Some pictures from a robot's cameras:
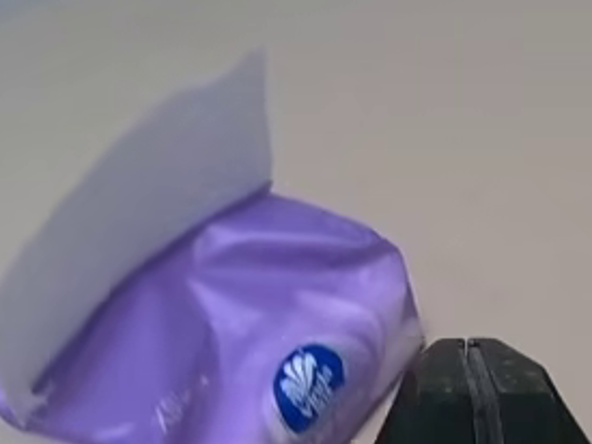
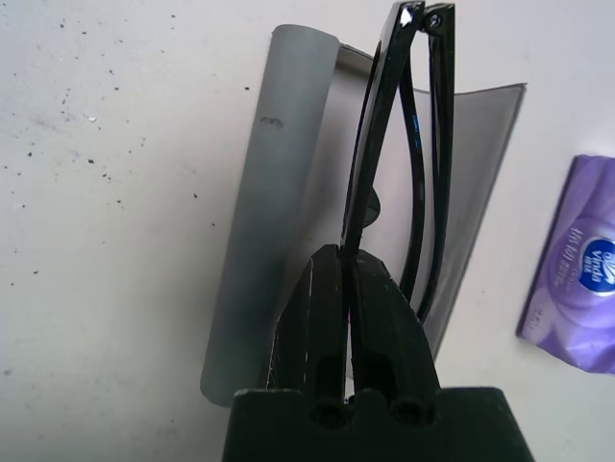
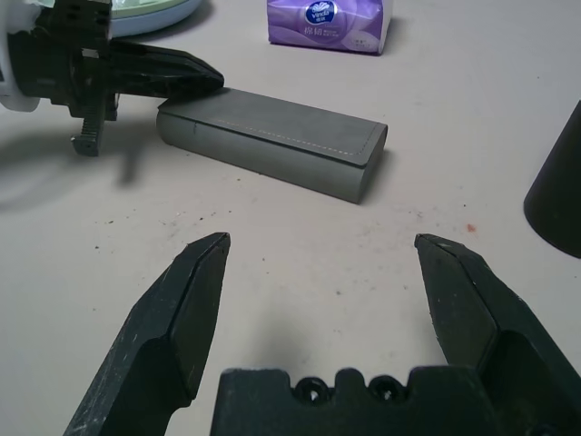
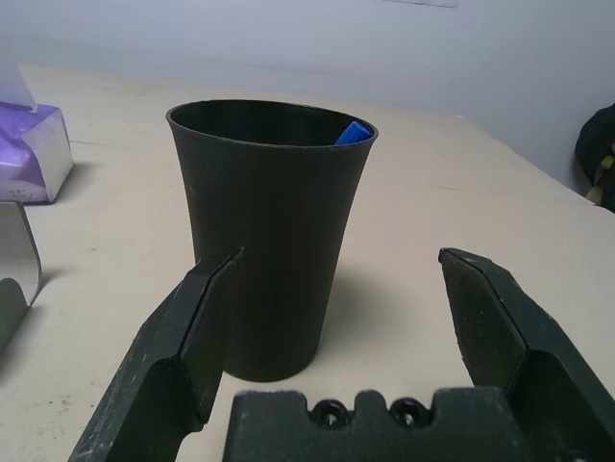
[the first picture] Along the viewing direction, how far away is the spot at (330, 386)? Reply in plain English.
Approximately 24.3 cm.
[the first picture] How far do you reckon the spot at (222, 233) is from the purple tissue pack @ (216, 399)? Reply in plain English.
About 5.6 cm, straight-line.
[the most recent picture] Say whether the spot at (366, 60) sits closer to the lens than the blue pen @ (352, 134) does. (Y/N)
N
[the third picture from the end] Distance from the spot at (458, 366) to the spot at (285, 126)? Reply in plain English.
18.4 cm or so.
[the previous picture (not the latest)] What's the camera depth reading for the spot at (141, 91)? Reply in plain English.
Roughly 23.1 cm from the viewpoint.
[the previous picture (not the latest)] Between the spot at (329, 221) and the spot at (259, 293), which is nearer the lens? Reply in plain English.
That's the spot at (259, 293).
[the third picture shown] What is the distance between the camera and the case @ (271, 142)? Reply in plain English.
21.5 cm, roughly.
